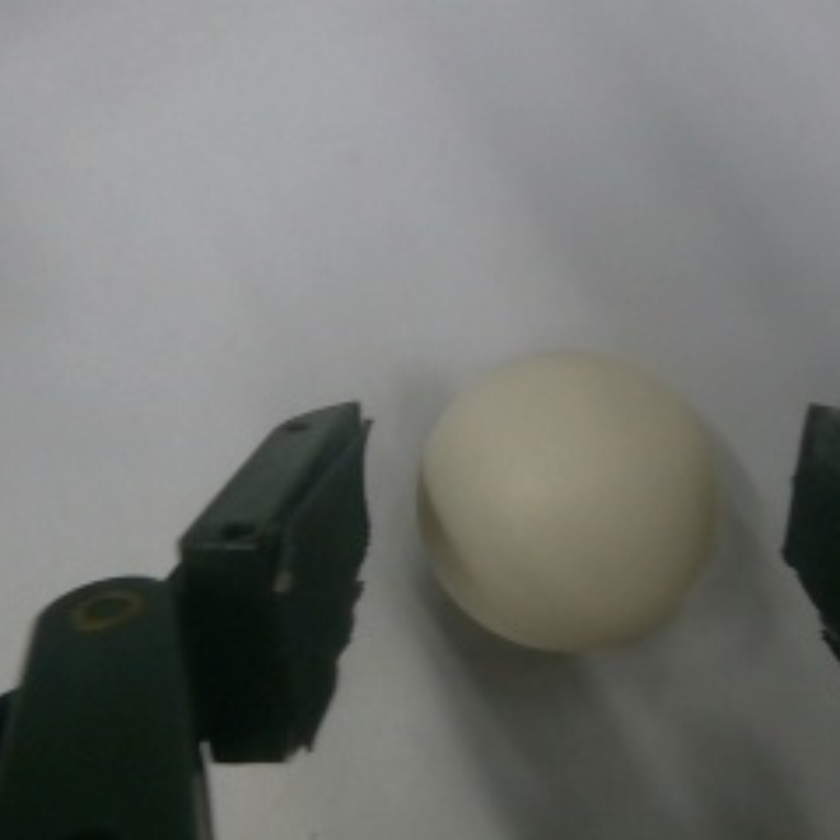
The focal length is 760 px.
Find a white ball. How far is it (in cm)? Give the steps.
Pixel: (568, 463)
Opposite edges: (421, 502), (715, 502)
Size in the image = 715 - 421 = 294 px
Physical size ≈ 3.7 cm
Distance = focal length * physical size / size in the image = 760 * 3.7 / 294 = 9.6 cm
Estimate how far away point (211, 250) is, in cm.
13.4
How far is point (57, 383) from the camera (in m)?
0.131
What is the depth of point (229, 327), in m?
0.132
